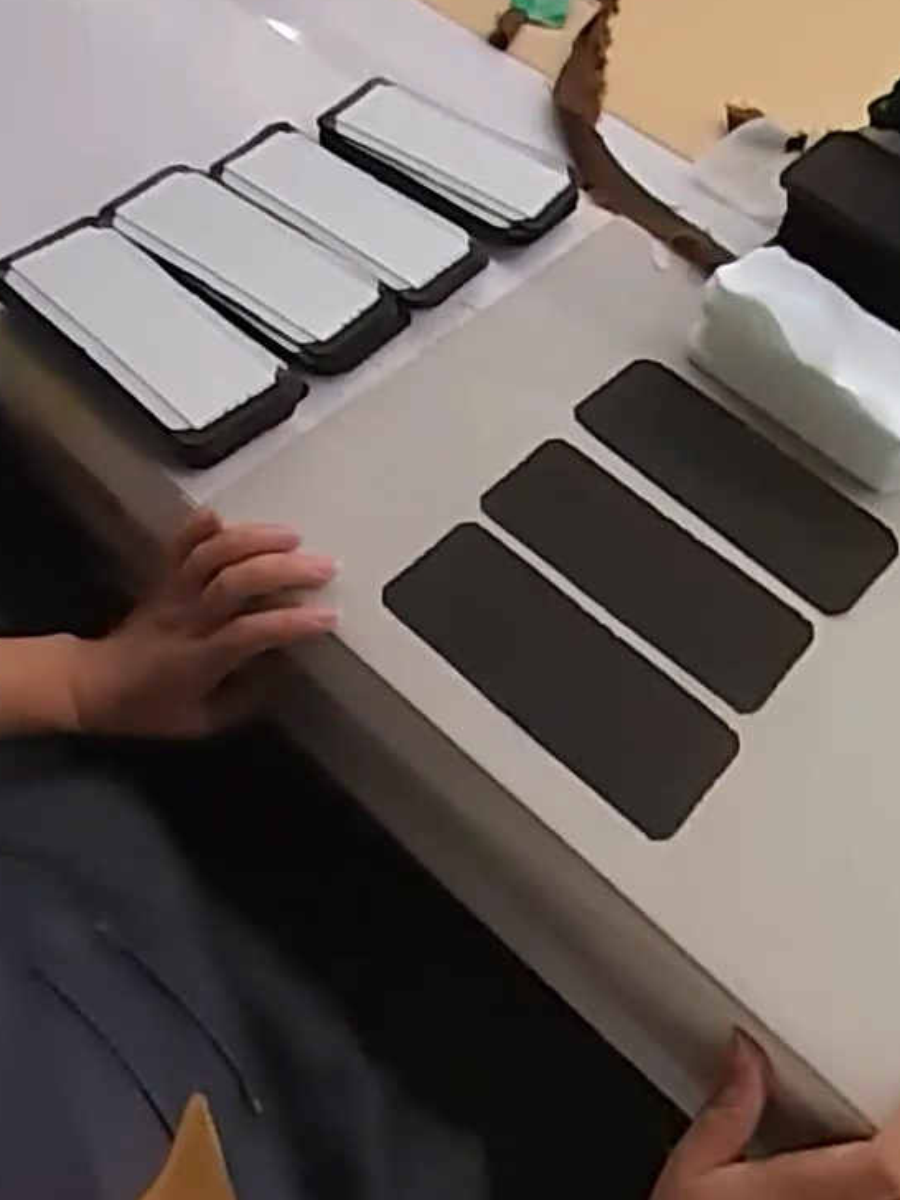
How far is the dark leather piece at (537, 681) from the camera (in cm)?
48.7
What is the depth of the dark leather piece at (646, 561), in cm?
53.1
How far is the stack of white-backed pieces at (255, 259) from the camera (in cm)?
59.8
